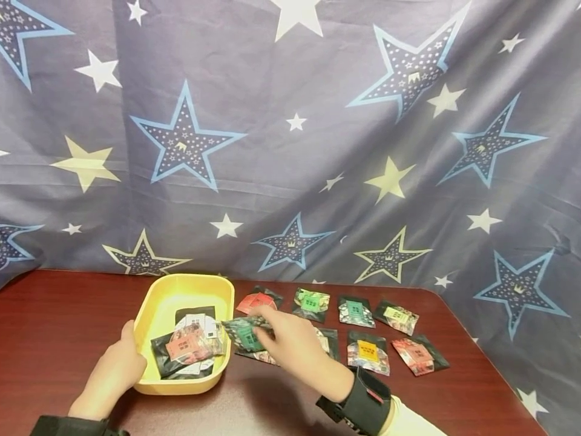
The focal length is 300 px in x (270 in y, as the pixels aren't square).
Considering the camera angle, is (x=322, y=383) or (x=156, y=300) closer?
(x=322, y=383)

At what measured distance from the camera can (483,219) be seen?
66.2 cm

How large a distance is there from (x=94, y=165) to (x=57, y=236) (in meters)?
0.22

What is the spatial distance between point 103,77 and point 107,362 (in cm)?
46.9

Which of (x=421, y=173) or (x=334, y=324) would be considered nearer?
(x=421, y=173)

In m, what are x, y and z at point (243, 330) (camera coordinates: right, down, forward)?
(-0.069, 0.184, 0.433)

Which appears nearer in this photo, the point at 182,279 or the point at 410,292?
the point at 182,279

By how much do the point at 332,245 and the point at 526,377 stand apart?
430mm

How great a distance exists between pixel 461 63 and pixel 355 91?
206 mm

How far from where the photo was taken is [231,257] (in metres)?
0.66

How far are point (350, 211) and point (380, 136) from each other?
20.1 cm

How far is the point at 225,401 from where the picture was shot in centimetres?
46.0

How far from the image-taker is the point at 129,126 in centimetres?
49.3

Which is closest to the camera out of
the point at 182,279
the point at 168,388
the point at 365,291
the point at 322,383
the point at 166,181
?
the point at 322,383

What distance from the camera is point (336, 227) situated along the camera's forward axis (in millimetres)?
685

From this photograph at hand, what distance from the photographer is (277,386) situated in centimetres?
48.8

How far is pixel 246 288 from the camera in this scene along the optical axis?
689mm

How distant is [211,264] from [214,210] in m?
0.17

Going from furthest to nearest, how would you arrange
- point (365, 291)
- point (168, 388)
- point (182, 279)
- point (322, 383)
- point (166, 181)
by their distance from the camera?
point (365, 291), point (182, 279), point (166, 181), point (168, 388), point (322, 383)

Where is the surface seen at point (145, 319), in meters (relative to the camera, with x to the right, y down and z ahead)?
(-0.263, 0.205, 0.525)

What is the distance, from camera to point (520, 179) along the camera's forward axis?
60.2 centimetres

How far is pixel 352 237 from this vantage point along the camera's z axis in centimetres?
66.1

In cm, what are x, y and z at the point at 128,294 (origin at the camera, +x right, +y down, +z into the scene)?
(-34.6, 18.1, 61.6)
